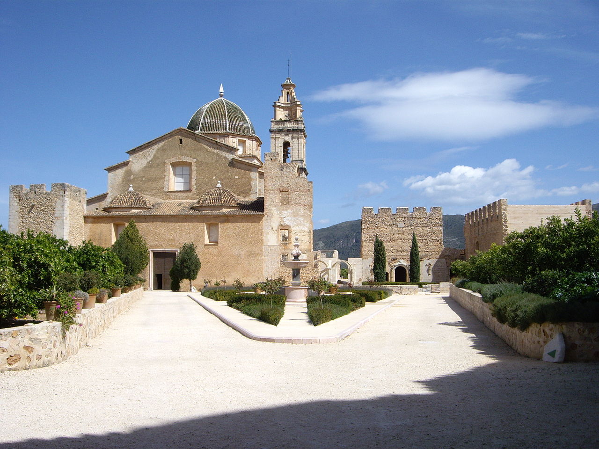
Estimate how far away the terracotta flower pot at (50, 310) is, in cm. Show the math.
Opposite edges: (50, 301), (50, 321)
Real size ≈ 32.5 cm
Size in pixels = 321 - 301 = 20 px
Focal length ≈ 540 px
Distance = focal length · real size / size in pixels = 540 · 32.5 / 20 = 877.5 cm
